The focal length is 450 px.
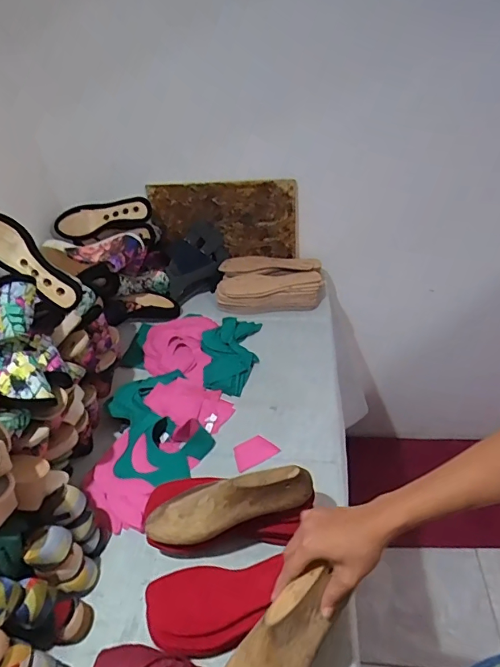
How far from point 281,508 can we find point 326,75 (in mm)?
524

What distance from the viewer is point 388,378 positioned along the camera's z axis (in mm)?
1356

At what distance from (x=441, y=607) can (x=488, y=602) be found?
13.0cm

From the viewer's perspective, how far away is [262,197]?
3.492 feet

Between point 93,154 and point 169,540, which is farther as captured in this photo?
point 93,154

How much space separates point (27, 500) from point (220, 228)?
2.509 ft

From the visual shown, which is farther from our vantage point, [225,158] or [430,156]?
[225,158]

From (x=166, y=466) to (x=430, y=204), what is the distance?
0.631 metres

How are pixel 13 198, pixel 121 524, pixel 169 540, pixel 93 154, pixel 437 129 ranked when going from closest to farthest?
pixel 437 129 → pixel 169 540 → pixel 121 524 → pixel 93 154 → pixel 13 198

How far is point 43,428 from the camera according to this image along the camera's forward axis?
0.679 meters

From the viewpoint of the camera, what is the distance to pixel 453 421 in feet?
4.857

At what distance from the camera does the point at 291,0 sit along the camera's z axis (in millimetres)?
342

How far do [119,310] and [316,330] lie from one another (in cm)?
47.5

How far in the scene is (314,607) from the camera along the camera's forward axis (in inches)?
19.19

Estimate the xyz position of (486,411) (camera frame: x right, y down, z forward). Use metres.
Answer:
(0.737, 0.242, 1.404)

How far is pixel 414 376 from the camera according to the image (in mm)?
1321

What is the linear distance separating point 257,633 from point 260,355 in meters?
0.586

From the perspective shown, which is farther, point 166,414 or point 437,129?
point 166,414

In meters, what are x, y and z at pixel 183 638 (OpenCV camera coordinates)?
(-0.083, 0.382, 0.565)

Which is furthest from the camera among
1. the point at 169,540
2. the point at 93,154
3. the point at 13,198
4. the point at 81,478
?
the point at 13,198

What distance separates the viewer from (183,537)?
2.037 feet

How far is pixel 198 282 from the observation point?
118.4cm

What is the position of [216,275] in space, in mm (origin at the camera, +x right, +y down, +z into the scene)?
(-88, -151, 1175)
